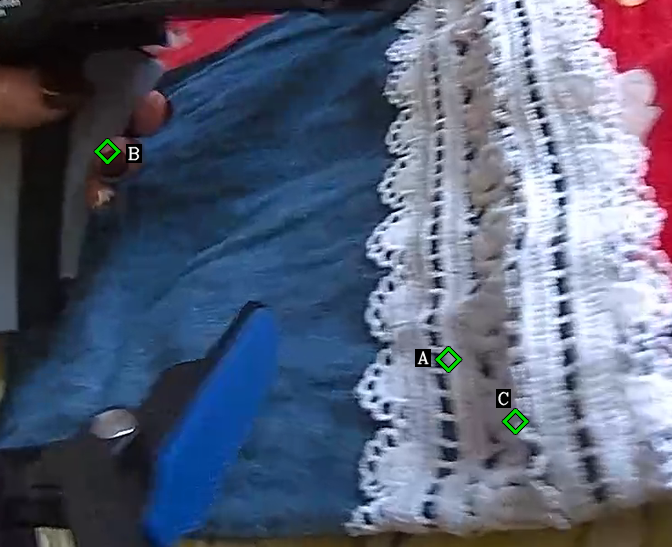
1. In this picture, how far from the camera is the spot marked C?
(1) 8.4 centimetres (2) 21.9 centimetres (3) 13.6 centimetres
1
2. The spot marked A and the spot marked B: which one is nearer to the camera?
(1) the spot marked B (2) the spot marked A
2
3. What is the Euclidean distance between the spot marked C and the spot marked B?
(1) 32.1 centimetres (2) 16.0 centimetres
2
